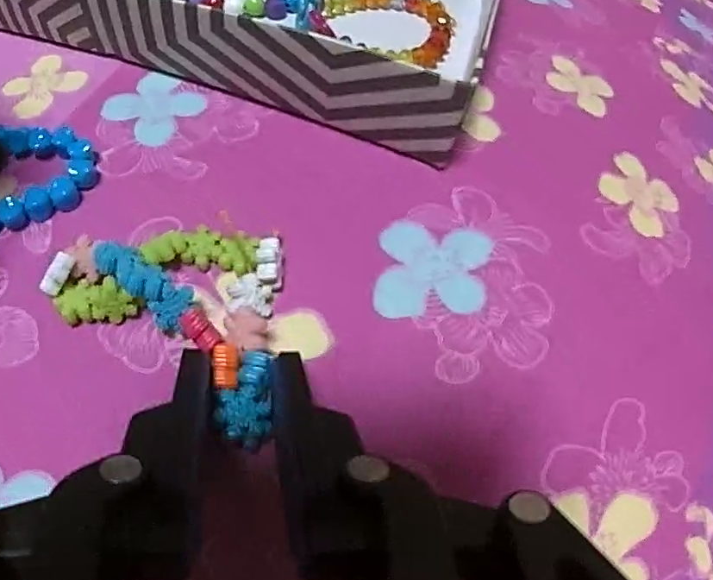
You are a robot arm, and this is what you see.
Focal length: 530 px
nearest pick (the spot at (x=215, y=362), the spot at (x=79, y=68)) = The spot at (x=215, y=362)
the spot at (x=417, y=445) or the spot at (x=280, y=182) farther away = The spot at (x=280, y=182)
the spot at (x=25, y=255) distance to camera = 5.4 inches
lens-to-spot at (x=425, y=225) distance = 6.5 inches
the spot at (x=509, y=250) depth value = 6.5 inches
range the spot at (x=425, y=225) to the spot at (x=25, y=255) = 4.9 inches
